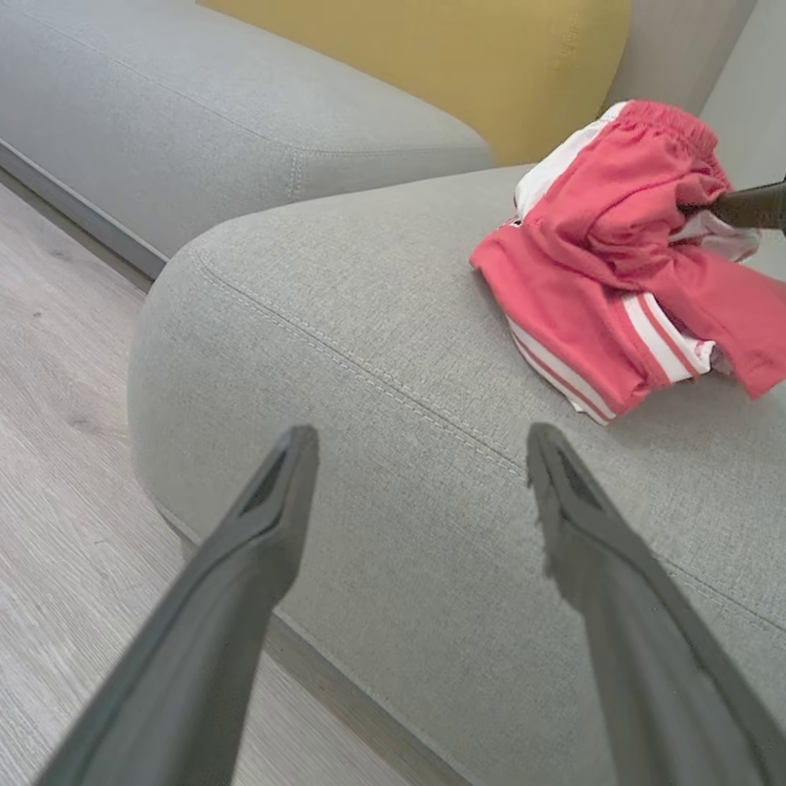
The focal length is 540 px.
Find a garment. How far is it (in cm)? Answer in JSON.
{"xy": [627, 293], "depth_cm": 30.1}
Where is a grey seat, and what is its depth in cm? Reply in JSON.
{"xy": [321, 323], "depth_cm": 34.0}
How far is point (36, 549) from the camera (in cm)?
50.3
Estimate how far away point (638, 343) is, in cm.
28.9
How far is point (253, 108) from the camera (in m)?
0.69
